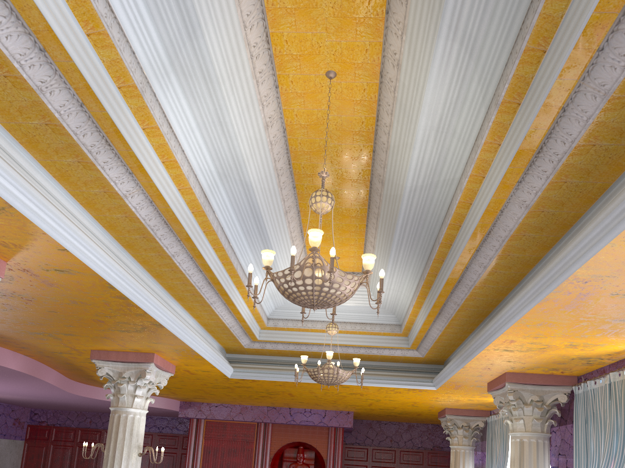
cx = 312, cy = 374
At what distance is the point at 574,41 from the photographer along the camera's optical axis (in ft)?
8.89

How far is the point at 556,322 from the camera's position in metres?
5.29

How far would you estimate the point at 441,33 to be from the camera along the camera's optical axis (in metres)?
3.38

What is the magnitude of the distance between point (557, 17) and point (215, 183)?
3357 millimetres

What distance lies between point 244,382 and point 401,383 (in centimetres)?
321

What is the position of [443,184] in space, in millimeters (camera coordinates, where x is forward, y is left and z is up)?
(4977, -1247, 1812)

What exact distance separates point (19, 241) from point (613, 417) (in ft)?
22.1

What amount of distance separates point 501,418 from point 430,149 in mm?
7777

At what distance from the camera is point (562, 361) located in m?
6.95

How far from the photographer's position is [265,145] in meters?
5.10

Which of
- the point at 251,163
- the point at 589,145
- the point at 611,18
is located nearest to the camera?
the point at 611,18

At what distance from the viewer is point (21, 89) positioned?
320 centimetres

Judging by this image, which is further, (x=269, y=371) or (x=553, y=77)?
(x=269, y=371)

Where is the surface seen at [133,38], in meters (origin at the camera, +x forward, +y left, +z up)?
(3.40, 1.16, 2.19)

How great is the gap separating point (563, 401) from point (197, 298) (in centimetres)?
560

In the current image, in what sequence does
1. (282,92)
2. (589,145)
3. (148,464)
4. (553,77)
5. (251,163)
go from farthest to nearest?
(148,464), (251,163), (282,92), (589,145), (553,77)

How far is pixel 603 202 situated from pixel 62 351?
7.98m

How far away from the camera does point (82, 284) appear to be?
5.10m

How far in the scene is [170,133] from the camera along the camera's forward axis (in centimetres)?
423

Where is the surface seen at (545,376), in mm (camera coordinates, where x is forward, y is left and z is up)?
(7868, -3514, -30)

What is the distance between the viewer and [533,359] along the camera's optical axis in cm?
700

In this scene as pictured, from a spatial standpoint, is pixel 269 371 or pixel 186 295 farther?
pixel 269 371

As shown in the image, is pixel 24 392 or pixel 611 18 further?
pixel 24 392
